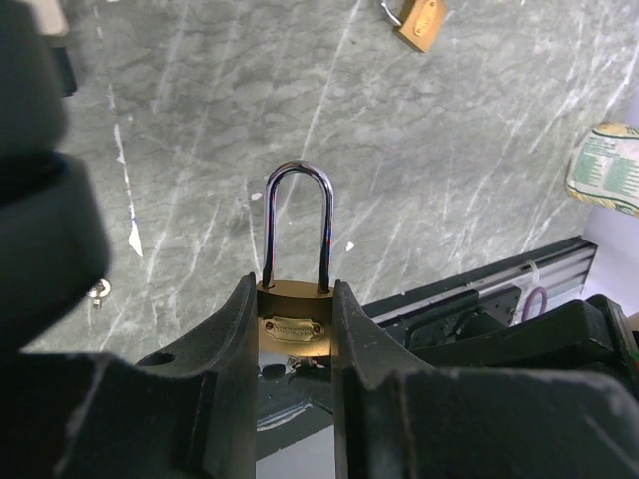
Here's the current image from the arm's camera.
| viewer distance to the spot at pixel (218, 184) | 271 millimeters. |
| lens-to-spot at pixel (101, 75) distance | 212 millimeters. |
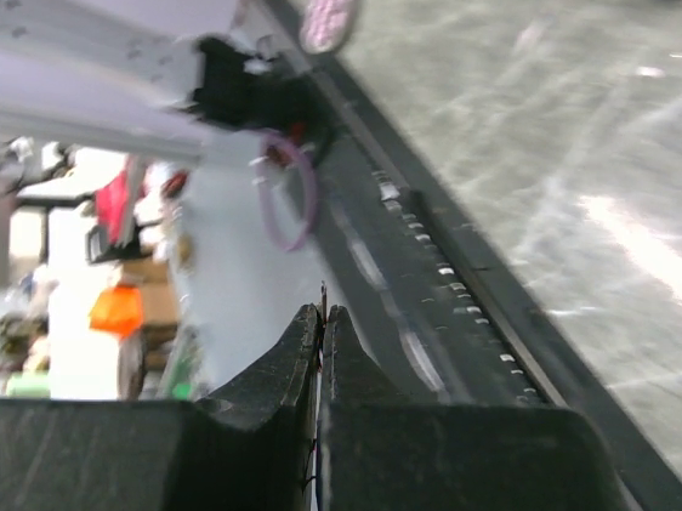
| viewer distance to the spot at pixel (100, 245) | 1766 millimeters. |
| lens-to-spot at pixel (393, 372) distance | 401 millimeters. |
